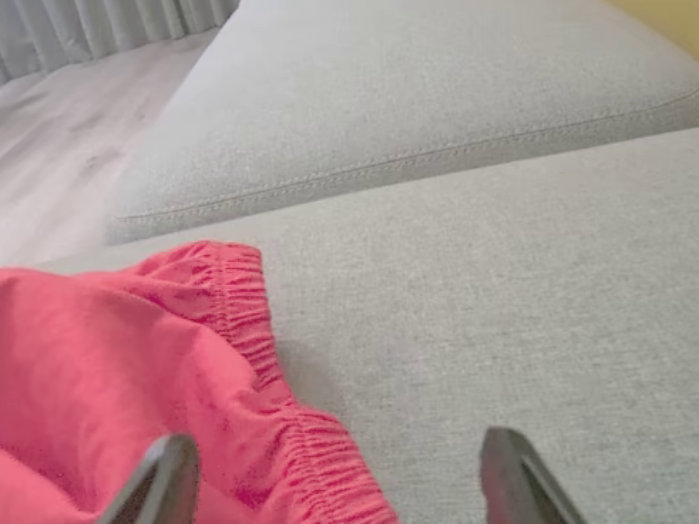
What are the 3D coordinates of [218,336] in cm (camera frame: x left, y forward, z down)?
(3.8, 20.4, 2.2)

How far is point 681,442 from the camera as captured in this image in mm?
196

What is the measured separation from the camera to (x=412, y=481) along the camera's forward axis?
0.655ft

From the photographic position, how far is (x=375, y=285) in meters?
0.303

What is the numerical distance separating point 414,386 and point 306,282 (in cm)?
9.7

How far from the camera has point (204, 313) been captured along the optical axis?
0.217 meters

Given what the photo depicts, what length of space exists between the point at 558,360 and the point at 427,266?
87mm

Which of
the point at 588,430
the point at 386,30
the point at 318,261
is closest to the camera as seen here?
the point at 588,430

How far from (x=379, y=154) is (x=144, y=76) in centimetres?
267.2

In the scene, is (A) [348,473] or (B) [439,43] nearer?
(A) [348,473]

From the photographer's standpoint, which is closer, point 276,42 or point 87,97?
point 276,42

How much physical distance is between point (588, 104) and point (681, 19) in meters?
0.215

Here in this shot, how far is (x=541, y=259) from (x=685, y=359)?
0.084 m

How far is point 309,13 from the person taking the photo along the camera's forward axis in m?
1.025

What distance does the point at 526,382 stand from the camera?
0.229m

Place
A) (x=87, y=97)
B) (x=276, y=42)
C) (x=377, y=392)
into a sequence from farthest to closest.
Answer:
(x=87, y=97) → (x=276, y=42) → (x=377, y=392)

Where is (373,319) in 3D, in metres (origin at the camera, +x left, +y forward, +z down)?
(-0.010, 0.279, 0.023)

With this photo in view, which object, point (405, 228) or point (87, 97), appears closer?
point (405, 228)

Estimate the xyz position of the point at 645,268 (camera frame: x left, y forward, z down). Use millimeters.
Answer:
(-114, 277, 3)

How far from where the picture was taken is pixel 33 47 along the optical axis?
3729 mm

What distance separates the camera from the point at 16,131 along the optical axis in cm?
266.4

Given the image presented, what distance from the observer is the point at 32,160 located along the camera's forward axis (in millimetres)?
2270

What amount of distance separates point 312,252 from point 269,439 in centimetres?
18.4
